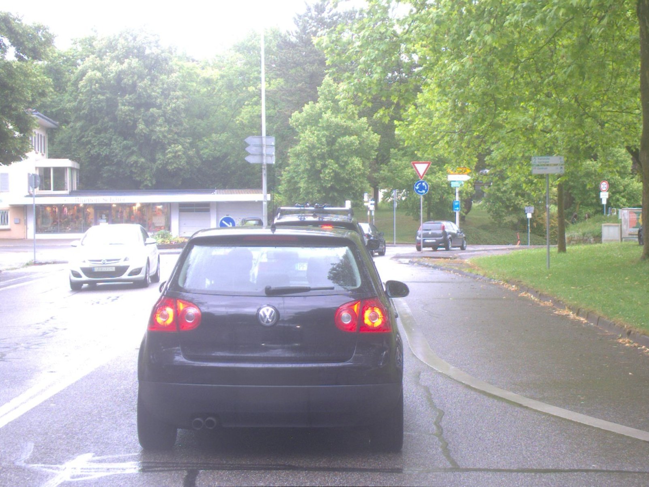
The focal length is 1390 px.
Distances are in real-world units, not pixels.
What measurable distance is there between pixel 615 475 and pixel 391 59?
2342 cm

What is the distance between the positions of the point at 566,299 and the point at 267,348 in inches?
741

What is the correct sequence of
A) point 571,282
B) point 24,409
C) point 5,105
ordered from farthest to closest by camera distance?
point 5,105 > point 571,282 > point 24,409

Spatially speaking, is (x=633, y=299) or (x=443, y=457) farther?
(x=633, y=299)

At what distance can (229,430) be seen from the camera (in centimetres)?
851

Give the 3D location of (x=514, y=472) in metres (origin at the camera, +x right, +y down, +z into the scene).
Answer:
(1.17, 1.40, 8.58)

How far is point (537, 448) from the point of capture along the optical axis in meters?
9.50

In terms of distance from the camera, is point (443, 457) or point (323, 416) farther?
point (443, 457)

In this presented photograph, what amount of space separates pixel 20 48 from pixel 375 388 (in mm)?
40122

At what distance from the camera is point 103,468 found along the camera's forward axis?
28.1 feet

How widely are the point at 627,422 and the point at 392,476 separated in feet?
11.0

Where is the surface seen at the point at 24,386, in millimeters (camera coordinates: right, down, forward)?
(-2766, 1307, 12806)

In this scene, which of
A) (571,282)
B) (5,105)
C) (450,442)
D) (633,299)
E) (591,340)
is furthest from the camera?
(5,105)

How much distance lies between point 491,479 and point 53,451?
2.90m

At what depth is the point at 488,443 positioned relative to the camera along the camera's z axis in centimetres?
971

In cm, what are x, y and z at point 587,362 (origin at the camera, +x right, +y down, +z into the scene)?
(297, 133, 1567)

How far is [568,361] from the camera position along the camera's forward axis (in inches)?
620

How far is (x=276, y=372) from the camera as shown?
27.4 feet

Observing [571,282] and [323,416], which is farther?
[571,282]

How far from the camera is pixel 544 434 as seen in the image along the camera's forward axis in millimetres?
10208

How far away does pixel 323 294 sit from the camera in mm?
9875

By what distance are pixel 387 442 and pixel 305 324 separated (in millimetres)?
966

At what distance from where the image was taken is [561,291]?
27844 mm
